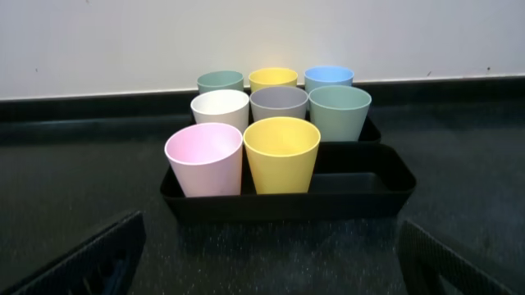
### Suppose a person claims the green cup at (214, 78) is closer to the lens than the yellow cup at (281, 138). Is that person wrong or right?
wrong

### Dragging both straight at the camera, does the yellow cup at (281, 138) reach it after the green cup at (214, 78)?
no

